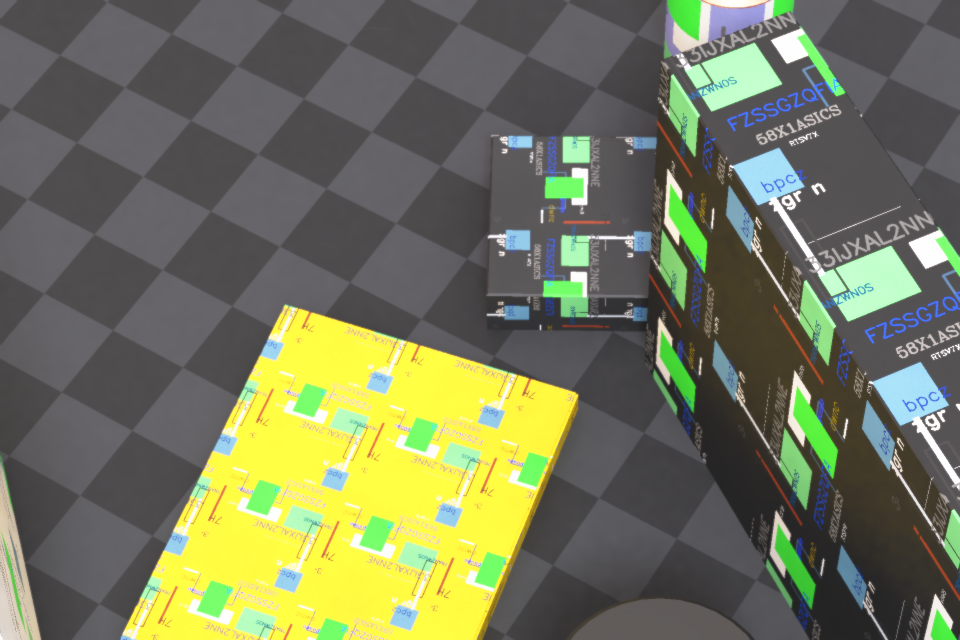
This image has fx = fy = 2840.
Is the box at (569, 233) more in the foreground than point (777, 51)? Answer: Nope
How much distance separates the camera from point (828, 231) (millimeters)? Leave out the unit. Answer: 1001
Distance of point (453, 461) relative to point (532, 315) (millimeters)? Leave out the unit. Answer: 80
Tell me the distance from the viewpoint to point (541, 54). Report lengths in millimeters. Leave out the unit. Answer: 1313
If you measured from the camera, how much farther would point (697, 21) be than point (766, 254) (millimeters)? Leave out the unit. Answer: 156
